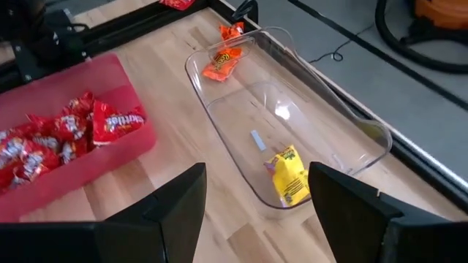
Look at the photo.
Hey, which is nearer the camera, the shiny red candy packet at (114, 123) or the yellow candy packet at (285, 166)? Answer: The closer one is the yellow candy packet.
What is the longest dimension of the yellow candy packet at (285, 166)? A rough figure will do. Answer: It comes to about 7 centimeters.
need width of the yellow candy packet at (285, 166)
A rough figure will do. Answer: Something like 5 centimeters.
